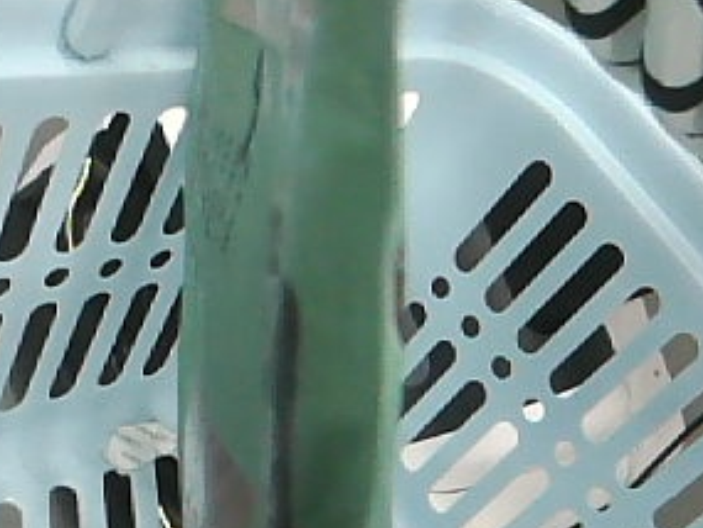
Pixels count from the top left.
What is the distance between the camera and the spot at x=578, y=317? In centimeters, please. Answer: Roughly 37.6 cm.
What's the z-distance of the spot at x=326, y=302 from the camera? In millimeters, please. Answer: Roughly 100 mm.
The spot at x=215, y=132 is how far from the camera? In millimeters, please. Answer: Roughly 158 mm.
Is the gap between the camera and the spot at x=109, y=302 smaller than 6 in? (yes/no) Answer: No.
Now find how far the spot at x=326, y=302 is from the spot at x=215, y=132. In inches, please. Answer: Roughly 2.5 in.
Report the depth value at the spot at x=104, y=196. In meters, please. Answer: Roughly 0.313 m.
